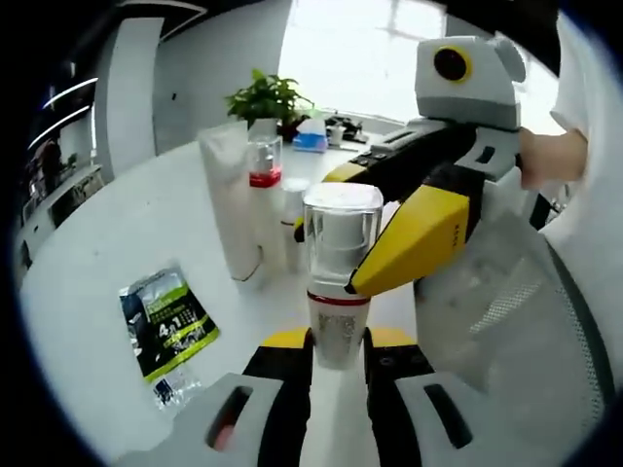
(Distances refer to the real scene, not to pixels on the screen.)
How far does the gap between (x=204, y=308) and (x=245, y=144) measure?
7.34 inches

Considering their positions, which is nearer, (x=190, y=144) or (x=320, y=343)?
(x=320, y=343)

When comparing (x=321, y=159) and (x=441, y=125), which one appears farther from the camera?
(x=321, y=159)

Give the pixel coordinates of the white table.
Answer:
(97, 253)

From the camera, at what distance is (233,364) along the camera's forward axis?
15.9cm

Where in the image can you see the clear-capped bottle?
(339,277)

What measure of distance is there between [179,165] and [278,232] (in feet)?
2.245

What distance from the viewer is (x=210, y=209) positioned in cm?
36.7

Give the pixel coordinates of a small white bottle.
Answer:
[294,219]

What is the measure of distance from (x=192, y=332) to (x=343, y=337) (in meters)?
0.185

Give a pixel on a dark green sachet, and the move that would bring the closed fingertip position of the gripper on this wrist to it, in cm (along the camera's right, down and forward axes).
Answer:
(165,321), offset (-19.2, 4.5, 4.5)

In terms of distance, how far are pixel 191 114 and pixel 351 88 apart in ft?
6.905

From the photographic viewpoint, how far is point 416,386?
51 mm

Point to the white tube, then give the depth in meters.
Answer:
(230, 199), 0.152 meters

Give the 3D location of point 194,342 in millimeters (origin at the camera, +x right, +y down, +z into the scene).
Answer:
(-147, 110, 163)

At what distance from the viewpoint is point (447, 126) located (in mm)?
108

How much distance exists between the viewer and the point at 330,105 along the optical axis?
1931 millimetres

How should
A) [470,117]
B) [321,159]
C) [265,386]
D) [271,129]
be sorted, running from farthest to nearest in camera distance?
1. [271,129]
2. [321,159]
3. [470,117]
4. [265,386]

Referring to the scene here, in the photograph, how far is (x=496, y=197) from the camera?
0.217ft

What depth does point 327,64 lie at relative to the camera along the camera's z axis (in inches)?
64.26

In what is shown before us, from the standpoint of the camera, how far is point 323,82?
176.8cm

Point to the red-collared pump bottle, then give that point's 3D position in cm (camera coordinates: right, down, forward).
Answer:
(263, 185), at (-6.8, -5.5, 19.3)

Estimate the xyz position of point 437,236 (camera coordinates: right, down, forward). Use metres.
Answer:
(0.034, -0.001, 0.061)
